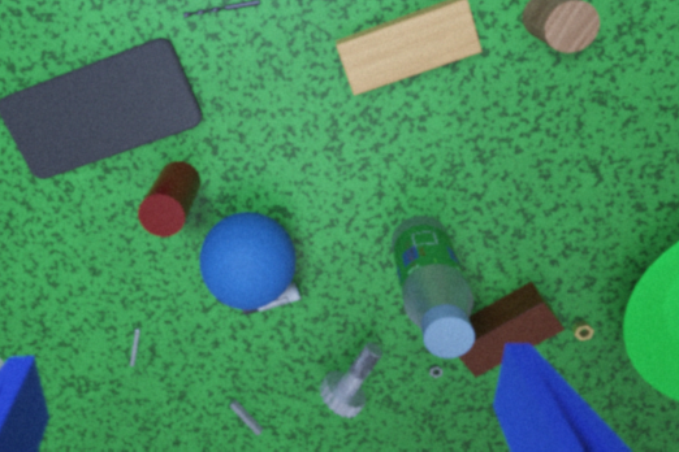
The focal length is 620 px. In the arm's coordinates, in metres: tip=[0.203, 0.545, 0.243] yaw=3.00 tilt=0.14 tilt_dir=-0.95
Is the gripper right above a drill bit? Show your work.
Drill bit: at (226, 8)
Going straight down, the gripper lands at: (307, 39)
Error right in the image ~ -0.056 m
Error up in the image ~ 0.022 m
Image right, in the arm's axes = (cos(yaw), sin(yaw)) = (cos(3.00), sin(3.00)) = (-0.990, 0.141)
Image up, in the arm's axes = (-sin(yaw), cos(yaw)) = (-0.141, -0.990)
Move = error right * image right + error up * image up = -0.056 * (-0.990, 0.141) + 0.022 * (-0.141, -0.990) = (0.052, -0.030) m
New position = tip + move = (0.203, 0.545) + (0.052, -0.030) = (0.255, 0.515) m
Length of the move = sqrt(0.052**2 + (-0.030)**2) = 0.060 m
Lined up (within 0.02 m)? 0.060 >= 0.02, so no
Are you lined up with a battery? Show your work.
Battery: at (286, 298)
Going straight down, the gripper lands at: (307, 39)
Error right in the image ~ -0.016 m
Error up in the image ~ -0.207 m
Image right, in the arm's axes = (cos(yaw), sin(yaw)) = (cos(3.00), sin(3.00)) = (-0.990, 0.141)
Image up, in the arm's axes = (-sin(yaw), cos(yaw)) = (-0.141, -0.990)
Move = error right * image right + error up * image up = -0.016 * (-0.990, 0.141) + (-0.207) * (-0.141, -0.990) = (0.045, 0.203) m
New position = tip + move = (0.203, 0.545) + (0.045, 0.203) = (0.248, 0.748) m
Length of the move = sqrt(0.045**2 + 0.203**2) = 0.208 m
Lined up (within 0.02 m)? 0.208 >= 0.02, so no
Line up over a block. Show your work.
Block: at (409, 44)
Going straight down, the gripper lands at: (307, 39)
Error right in the image ~ 0.069 m
Error up in the image ~ 0.000 m
Image right, in the arm's axes = (cos(yaw), sin(yaw)) = (cos(3.00), sin(3.00)) = (-0.990, 0.141)
Image up, in the arm's axes = (-sin(yaw), cos(yaw)) = (-0.141, -0.990)
Move = error right * image right + error up * image up = 0.069 * (-0.990, 0.141) + 0.000 * (-0.141, -0.990) = (-0.068, 0.010) m
New position = tip + move = (0.203, 0.545) + (-0.068, 0.010) = (0.135, 0.555) m
Length of the move = sqrt((-0.068)**2 + 0.010**2) = 0.069 m
Already lined up (within 0.02 m)? 0.069 >= 0.02, so no
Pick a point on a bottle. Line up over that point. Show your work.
Bottle: at (433, 285)
Going straight down, the gripper lands at: (307, 39)
Error right in the image ~ 0.084 m
Error up in the image ~ -0.142 m
Image right, in the arm's axes = (cos(yaw), sin(yaw)) = (cos(3.00), sin(3.00)) = (-0.990, 0.141)
Image up, in the arm's axes = (-sin(yaw), cos(yaw)) = (-0.141, -0.990)
Move = error right * image right + error up * image up = 0.084 * (-0.990, 0.141) + (-0.142) * (-0.141, -0.990) = (-0.063, 0.152) m
New position = tip + move = (0.203, 0.545) + (-0.063, 0.152) = (0.140, 0.697) m
Length of the move = sqrt((-0.063)**2 + 0.152**2) = 0.165 m
Already lined up (within 0.02 m)? 0.165 >= 0.02, so no
